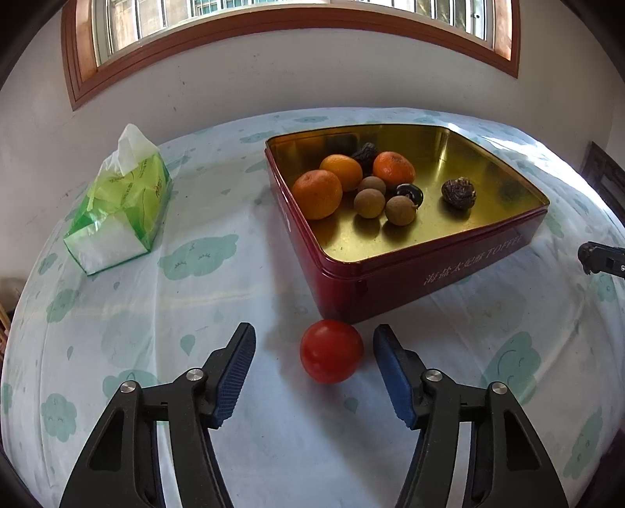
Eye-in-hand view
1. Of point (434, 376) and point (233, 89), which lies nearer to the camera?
point (434, 376)
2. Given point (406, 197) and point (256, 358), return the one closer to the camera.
point (256, 358)
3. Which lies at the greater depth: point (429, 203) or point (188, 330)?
point (429, 203)
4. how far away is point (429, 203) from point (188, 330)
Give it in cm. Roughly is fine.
23
